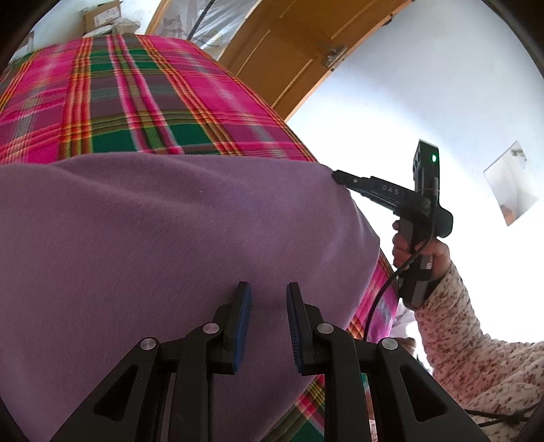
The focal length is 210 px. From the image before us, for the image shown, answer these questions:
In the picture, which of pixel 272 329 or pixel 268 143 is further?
pixel 268 143

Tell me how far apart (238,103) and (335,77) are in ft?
3.98

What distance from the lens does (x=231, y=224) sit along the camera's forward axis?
0.461 ft

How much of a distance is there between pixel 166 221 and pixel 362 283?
0.599 ft

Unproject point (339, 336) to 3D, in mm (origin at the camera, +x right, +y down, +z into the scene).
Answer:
(26, 39, 70)

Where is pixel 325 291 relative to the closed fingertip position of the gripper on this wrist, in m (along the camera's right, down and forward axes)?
(0.045, 0.012, 0.030)

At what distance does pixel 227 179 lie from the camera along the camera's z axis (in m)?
0.16

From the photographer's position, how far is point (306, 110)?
1.26 m

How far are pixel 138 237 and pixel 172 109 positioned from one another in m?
0.16

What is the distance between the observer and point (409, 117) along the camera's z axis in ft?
2.97

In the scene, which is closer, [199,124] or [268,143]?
[199,124]

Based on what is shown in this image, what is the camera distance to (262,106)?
0.30 m

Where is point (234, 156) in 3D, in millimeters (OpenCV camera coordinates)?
(-32, -69, 175)

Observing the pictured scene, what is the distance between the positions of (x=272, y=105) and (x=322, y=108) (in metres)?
0.33

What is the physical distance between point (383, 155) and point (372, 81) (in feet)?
1.63

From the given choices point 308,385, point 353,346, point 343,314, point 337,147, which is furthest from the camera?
point 337,147

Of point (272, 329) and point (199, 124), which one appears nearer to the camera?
point (272, 329)

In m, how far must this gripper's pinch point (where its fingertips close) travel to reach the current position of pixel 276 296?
0.008

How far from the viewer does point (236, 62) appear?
129.6 cm

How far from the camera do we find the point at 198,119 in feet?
0.63

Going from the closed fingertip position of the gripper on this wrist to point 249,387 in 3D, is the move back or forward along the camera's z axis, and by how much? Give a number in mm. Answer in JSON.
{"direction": "back", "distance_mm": 37}

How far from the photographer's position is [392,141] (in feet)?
3.45

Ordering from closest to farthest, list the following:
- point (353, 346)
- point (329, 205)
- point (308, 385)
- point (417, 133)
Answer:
point (353, 346) → point (308, 385) → point (329, 205) → point (417, 133)

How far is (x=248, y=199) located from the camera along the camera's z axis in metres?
0.16

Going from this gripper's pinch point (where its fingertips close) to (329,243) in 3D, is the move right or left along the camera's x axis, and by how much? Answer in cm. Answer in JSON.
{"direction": "right", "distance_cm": 5.6}

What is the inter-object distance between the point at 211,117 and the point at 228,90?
112 millimetres

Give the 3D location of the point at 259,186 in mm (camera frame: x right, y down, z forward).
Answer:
(-9, -40, 174)
